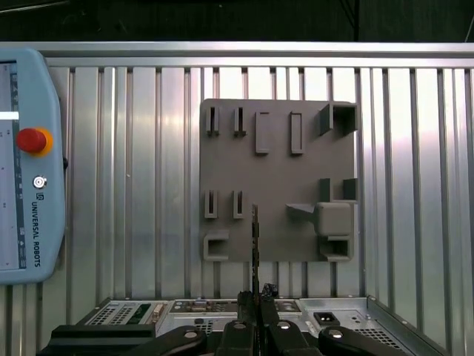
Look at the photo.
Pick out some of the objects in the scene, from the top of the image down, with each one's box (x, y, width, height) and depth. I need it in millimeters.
1. gray plastic block: [200, 99, 155, 163], 394 mm
2. gray plastic block: [319, 102, 39, 34], 396 mm
3. gray plastic block: [206, 106, 14, 30], 382 mm
4. gray plastic block: [204, 190, 14, 29], 381 mm
5. gray plastic block: [315, 202, 38, 35], 255 mm
6. gray plastic block: [203, 230, 26, 31], 375 mm

